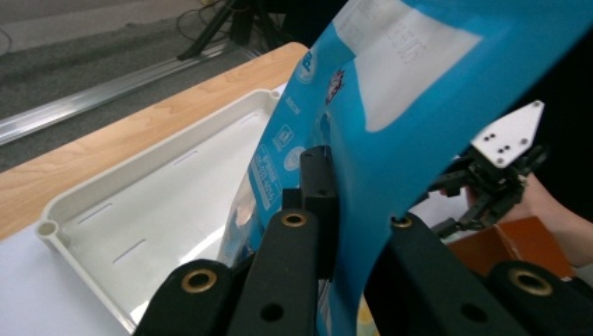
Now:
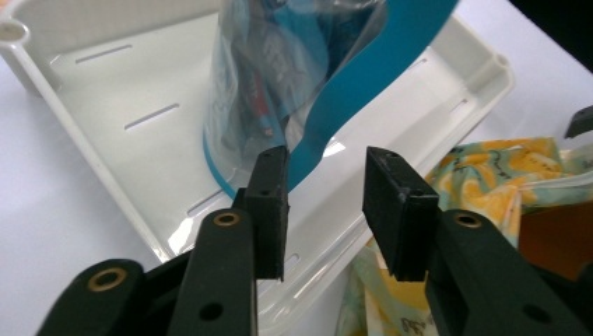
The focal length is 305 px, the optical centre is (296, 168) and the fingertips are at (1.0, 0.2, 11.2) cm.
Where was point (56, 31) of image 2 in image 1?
[67, 210]
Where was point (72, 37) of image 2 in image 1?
[75, 209]
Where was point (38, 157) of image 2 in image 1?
[62, 292]
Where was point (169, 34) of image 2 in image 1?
[136, 189]
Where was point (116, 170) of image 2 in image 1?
[110, 291]
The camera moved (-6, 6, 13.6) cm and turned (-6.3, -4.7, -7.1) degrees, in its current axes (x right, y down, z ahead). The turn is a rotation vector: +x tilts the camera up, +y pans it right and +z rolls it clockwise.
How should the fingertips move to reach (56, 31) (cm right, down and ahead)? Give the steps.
In image 1: (67, 210)
Lens distortion: small
With the camera's turn undone = (67, 210) rotated by (6.3, 4.7, 7.1) degrees = (104, 150)
Disparity in y = 150 − 31 = 119 px
Pixels from centre = 150 − 168 = -18 px
Depth = (focal length × move down − pixels from centre × move ahead) ÷ disparity = (305 × 6 − (-18) × 13.6) ÷ 119 = (1830 − (-244.8)) ÷ 119 = 2074.8 ÷ 119 = 17.4 cm
Right of the camera = (x − centre x) × depth ÷ focal length = (56 − 296) × 17.4 ÷ 305 = -13.7 cm
Down from the camera = (y − centre y) × depth ÷ focal length = (31 − 168) × 17.4 ÷ 305 = -7.8 cm
Offset = (right, down, depth) − fingertips = (-13.7, -7.8, 17.4) − (1.0, 0.2, 11.2) = (-14.7, -8.0, 6.2) cm
Between the fingers? no
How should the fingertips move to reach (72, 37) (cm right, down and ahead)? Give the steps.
In image 1: (75, 209)
Lens distortion: small
With the camera's turn undone = (75, 209) rotated by (6.3, 4.7, 7.1) degrees = (111, 150)
Disparity in y = 150 − 37 = 113 px
Pixels from centre = 150 − 168 = -18 px
Depth = (focal length × move down − pixels from centre × move ahead) ÷ disparity = (305 × 6 − (-18) × 13.6) ÷ 113 = (1830 − (-244.8)) ÷ 113 = 2074.8 ÷ 113 = 18.4 cm
Right of the camera ≈ -13.7 cm
Down from the camera ≈ -8.0 cm
Offset = (right, down, depth) − fingertips = (-13.7, -8.0, 18.4) − (1.0, 0.2, 11.2) = (-14.7, -8.2, 7.2) cm
Between the fingers? no
